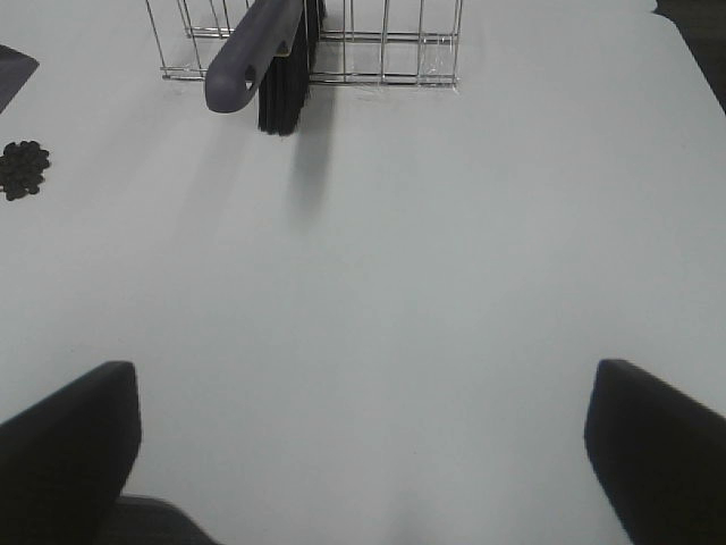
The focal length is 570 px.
how far to the brush near (267, 58) from the fingertips
A) 196 millimeters
B) 506 millimeters
C) 122 millimeters
D) 315 millimeters
Answer: D
